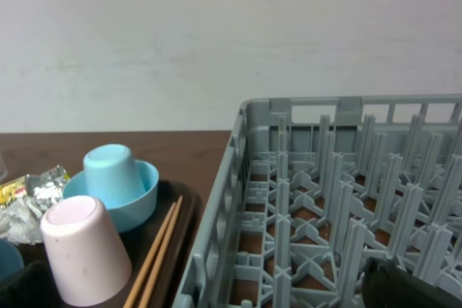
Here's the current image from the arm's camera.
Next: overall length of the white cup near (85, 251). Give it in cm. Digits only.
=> 9.8
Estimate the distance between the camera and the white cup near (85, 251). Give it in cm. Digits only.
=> 26.4
